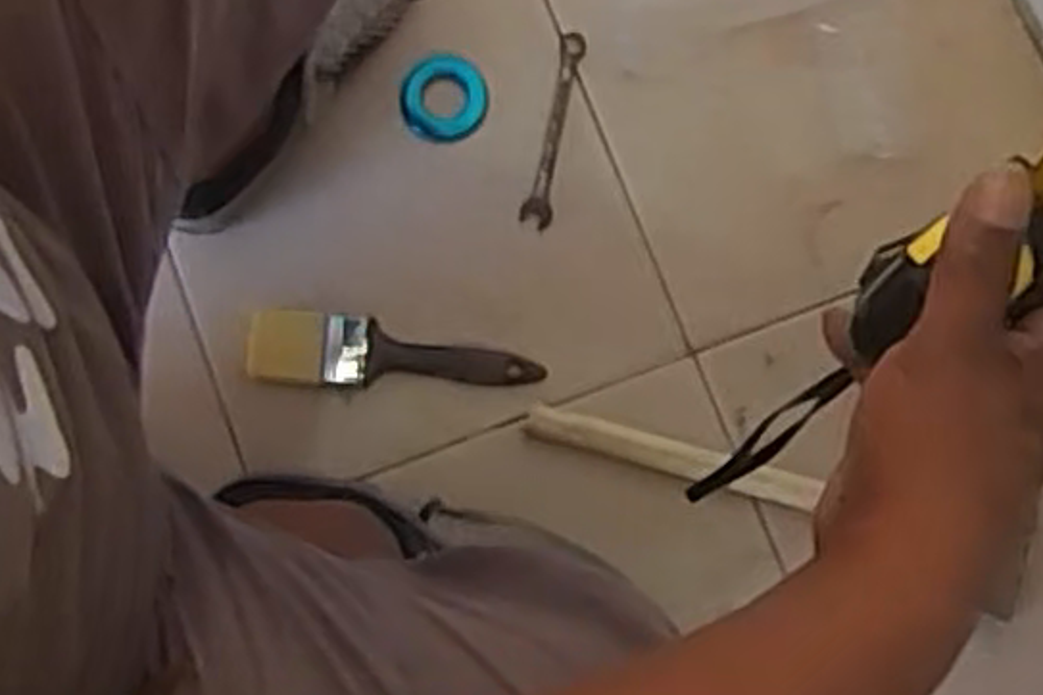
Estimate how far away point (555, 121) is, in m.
0.887
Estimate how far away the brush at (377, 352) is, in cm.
86.1
